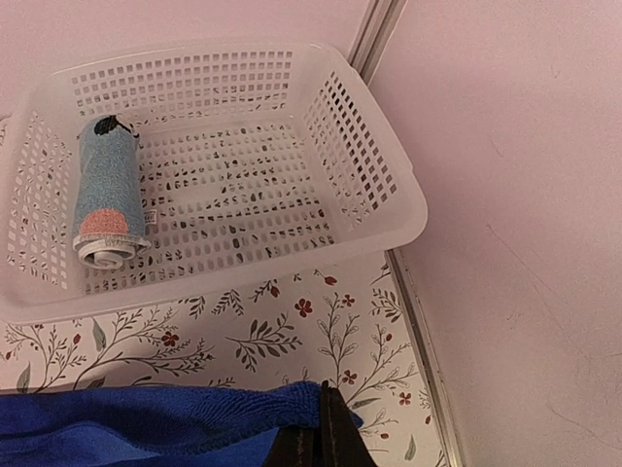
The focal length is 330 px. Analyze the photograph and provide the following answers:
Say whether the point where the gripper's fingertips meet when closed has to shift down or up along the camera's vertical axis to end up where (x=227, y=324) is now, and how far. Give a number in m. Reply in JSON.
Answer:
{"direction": "down", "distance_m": 0.031}

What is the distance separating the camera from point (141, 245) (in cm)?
26.7

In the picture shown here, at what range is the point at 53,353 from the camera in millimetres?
224

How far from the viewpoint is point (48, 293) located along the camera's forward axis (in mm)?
207

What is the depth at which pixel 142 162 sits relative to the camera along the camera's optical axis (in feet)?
1.09

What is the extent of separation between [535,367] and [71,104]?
52.0 cm

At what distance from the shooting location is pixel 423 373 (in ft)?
1.00

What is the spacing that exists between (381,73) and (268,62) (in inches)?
6.23

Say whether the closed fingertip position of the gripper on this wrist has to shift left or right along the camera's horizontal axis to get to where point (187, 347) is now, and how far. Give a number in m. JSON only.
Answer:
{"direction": "left", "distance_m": 0.112}

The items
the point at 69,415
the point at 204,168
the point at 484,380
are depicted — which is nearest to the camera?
the point at 69,415

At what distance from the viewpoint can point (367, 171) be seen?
1.014 feet

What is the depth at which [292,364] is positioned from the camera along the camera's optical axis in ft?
0.92

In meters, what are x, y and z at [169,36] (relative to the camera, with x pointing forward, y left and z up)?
(0.326, 0.172, 0.234)

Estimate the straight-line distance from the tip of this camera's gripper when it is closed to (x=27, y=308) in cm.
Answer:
19.1

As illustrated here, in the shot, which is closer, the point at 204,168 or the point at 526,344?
the point at 526,344

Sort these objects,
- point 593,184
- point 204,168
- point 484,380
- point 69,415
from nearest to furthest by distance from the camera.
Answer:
point 593,184
point 69,415
point 484,380
point 204,168

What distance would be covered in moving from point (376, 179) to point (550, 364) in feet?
0.75

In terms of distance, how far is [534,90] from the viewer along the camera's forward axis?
0.20 metres

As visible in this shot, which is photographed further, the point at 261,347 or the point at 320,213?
the point at 320,213

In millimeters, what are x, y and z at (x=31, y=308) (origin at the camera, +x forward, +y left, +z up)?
(152, 177, -49)

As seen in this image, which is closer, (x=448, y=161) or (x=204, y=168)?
(x=448, y=161)

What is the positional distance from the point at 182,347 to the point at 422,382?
0.23 meters

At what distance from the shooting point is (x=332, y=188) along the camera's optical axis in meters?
0.35

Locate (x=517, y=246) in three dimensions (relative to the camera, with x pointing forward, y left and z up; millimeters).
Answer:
(243, -173, -13)

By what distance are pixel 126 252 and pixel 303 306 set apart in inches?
6.71

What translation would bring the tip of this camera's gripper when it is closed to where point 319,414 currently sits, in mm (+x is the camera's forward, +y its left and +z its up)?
(-18, 0, 6)

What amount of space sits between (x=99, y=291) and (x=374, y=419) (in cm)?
28.2
